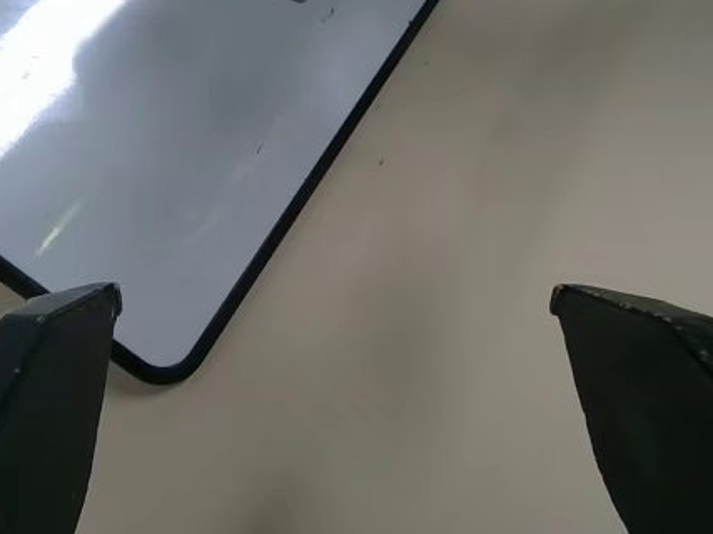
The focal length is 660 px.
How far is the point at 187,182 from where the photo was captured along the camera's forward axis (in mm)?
171

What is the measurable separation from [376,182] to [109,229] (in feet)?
0.272

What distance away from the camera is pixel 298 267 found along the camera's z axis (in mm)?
189

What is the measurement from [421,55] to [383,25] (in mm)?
20

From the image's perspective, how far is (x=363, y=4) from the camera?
0.207 m

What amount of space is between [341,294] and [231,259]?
34mm

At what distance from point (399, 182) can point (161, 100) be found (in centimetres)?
7.6

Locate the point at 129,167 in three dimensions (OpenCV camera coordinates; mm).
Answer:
(-58, -25, 163)

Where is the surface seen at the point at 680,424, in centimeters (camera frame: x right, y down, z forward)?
(3.6, 1.8, 7.7)

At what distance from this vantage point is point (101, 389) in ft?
0.312

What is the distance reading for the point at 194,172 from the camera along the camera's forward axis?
173 millimetres

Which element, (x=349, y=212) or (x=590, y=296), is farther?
(x=349, y=212)

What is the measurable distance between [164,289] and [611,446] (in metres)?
0.112

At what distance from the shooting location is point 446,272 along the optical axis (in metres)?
0.192

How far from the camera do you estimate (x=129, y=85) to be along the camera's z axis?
16.4 centimetres

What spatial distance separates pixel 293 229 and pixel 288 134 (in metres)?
0.028

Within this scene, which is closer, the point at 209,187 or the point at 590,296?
the point at 590,296

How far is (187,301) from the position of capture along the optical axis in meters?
0.168

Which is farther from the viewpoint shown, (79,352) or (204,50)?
(204,50)

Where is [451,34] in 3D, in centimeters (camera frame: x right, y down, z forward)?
(3.2, -8.0, 22.9)

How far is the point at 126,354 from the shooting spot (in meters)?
0.157
